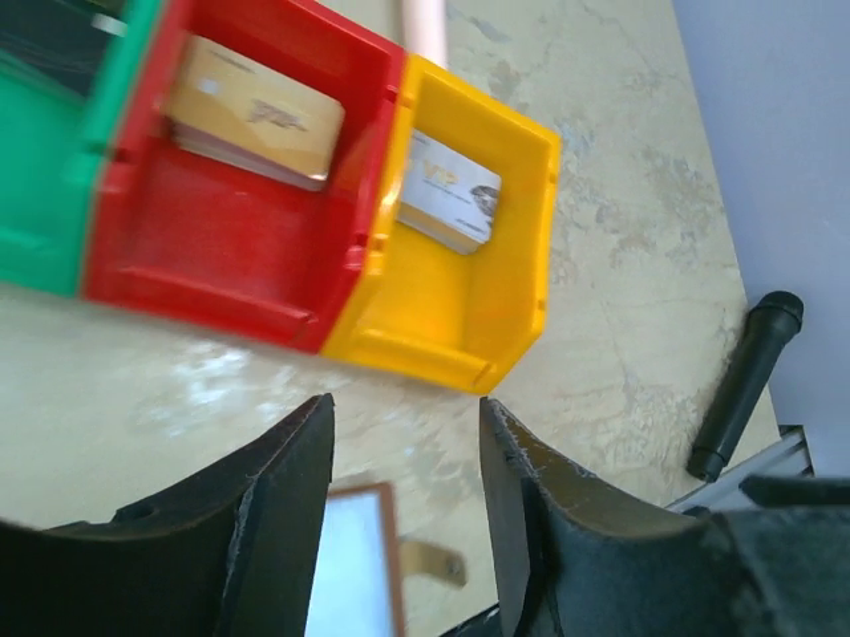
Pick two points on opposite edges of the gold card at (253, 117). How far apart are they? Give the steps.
Physical size ≈ 6.0 cm
Endpoints: (237, 166), (271, 69)
Size in the image = √((271 - 237)² + (166 - 69)²) = 103 px
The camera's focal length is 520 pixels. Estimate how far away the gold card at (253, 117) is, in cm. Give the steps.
Distance = focal length · physical size / size in the image = 520 · 6.0 / 103 = 30.3 cm
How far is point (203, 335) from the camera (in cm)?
29.6
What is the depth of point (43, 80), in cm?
25.7
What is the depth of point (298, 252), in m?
0.328
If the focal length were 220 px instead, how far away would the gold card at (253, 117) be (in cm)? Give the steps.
Distance = focal length · physical size / size in the image = 220 · 6.0 / 103 = 12.8 cm
